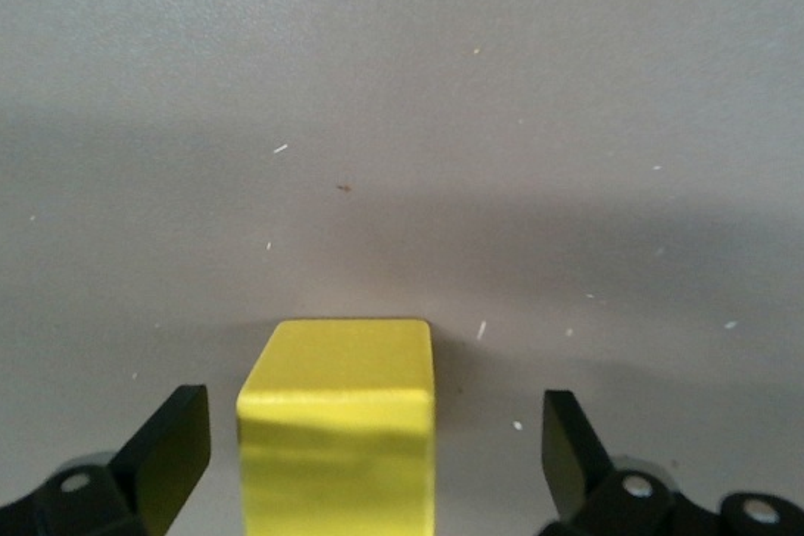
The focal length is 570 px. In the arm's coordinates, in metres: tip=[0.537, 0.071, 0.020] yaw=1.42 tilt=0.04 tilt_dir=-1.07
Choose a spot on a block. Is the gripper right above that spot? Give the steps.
Block: at (337, 432)
Going straight down, the gripper lands at: (381, 404)
Gap right in the image ≈ -0.009 m
Gap up in the image ≈ 0.004 m
Image right, in the arm's axes = (cos(yaw), sin(yaw)) = (cos(1.42), sin(1.42)) = (0.150, 0.989)
Image up, in the arm's axes = (-sin(yaw), cos(yaw)) = (-0.989, 0.150)
Move = gap right × image right + gap up × image up = -0.009 × (0.150, 0.989) + 0.004 × (-0.989, 0.150) = (-0.005, -0.008) m
Goal = tip + move = (0.537, 0.071) + (-0.005, -0.008) = (0.532, 0.063) m
Distance to move = √((-0.005)² + (-0.008)²) = 0.009 m
Lined up (within 0.02 m)? 0.009 < 0.02, so yes
